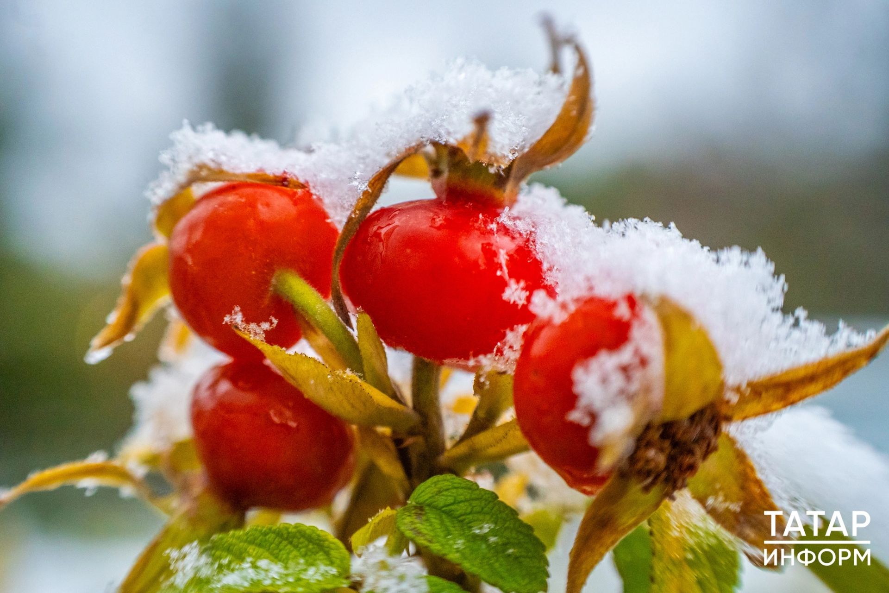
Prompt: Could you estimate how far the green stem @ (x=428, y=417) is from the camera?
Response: About 80mm

